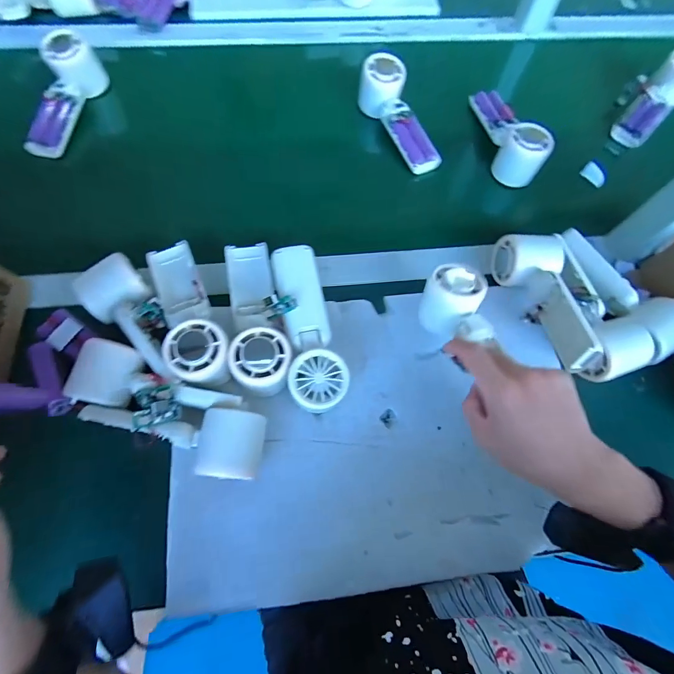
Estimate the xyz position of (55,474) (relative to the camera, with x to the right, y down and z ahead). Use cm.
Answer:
(-30.8, 15.1, 38.8)

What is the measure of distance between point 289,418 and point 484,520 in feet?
0.680

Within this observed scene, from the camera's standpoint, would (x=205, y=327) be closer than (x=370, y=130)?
Yes

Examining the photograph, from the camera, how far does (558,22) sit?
24.27 inches

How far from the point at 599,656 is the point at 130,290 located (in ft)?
1.557

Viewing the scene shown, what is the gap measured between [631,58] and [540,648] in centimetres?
80.8

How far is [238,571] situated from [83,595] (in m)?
0.124

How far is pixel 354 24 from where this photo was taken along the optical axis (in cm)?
59.9

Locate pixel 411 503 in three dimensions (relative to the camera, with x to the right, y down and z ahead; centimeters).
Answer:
(7.0, 15.9, 33.5)

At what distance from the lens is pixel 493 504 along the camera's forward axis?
0.336 metres

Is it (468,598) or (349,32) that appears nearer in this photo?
(468,598)

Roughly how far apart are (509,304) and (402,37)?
524mm

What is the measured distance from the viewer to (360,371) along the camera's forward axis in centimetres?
37.4

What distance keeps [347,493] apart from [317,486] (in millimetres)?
29

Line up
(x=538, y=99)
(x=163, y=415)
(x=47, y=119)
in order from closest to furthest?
(x=163, y=415)
(x=47, y=119)
(x=538, y=99)

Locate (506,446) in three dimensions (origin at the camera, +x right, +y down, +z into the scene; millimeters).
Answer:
(128, 83, 268)

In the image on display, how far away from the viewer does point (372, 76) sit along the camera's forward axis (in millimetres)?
486

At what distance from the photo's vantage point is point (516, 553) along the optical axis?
321mm

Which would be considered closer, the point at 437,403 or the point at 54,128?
the point at 437,403

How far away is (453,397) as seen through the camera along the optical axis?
36.5 centimetres

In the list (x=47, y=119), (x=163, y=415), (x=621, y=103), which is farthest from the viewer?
(x=621, y=103)

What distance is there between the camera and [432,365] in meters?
0.375

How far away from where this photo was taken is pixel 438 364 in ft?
1.225
